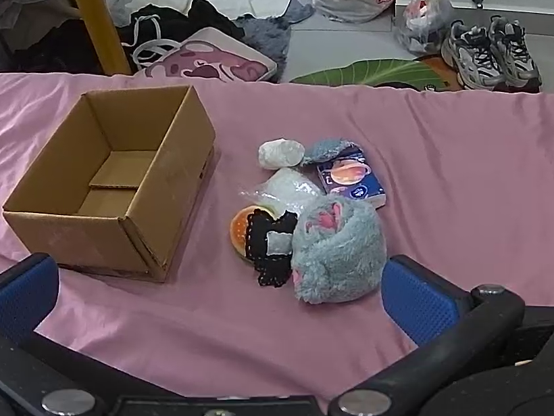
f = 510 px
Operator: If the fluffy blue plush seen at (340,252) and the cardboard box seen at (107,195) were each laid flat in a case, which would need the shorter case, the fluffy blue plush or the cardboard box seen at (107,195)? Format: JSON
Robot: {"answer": "the fluffy blue plush"}
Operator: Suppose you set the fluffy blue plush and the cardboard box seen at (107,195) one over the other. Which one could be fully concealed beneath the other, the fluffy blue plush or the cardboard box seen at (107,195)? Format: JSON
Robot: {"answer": "the fluffy blue plush"}
